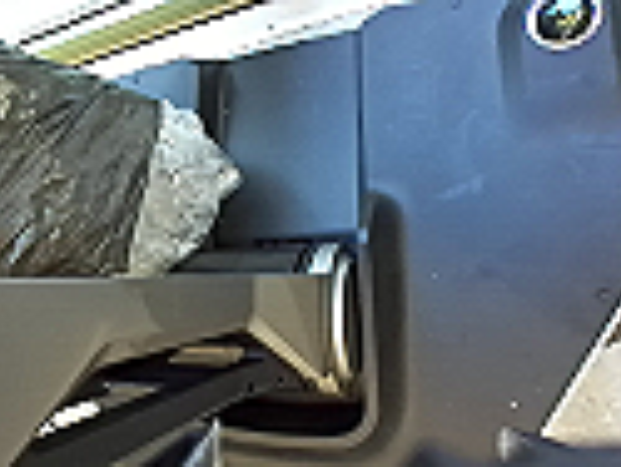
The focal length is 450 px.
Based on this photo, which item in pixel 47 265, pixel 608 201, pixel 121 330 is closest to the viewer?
pixel 121 330

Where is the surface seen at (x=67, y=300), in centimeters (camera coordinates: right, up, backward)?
(-9.4, -2.6, -17.1)

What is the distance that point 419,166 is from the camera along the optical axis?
16.21 inches

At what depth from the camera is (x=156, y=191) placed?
1.128 ft

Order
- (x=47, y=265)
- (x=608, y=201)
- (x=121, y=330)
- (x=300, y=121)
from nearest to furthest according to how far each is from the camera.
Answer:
(x=121, y=330) < (x=47, y=265) < (x=608, y=201) < (x=300, y=121)

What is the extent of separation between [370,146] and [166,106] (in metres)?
0.189

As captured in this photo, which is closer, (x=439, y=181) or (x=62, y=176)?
(x=62, y=176)

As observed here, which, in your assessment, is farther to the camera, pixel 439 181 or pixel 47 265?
pixel 439 181

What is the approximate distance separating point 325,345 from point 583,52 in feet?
1.047

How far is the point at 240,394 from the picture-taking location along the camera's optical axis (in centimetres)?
26.6

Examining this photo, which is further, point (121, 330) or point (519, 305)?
point (519, 305)

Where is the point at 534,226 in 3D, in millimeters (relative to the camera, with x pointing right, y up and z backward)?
(183, 6, -370)

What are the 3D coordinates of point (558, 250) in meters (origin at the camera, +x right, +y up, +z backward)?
(0.198, -0.014, -0.361)

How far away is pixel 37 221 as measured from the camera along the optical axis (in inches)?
10.29

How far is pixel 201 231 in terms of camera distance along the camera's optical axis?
0.403 metres

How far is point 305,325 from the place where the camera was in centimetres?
31.8

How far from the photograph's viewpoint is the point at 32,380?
0.161 m

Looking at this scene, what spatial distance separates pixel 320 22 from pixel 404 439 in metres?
0.654

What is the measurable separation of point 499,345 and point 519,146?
0.548ft

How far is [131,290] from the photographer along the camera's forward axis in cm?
19.5

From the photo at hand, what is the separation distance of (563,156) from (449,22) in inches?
6.42

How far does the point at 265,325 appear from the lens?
11.08 inches

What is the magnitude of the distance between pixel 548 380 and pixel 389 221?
0.177 meters
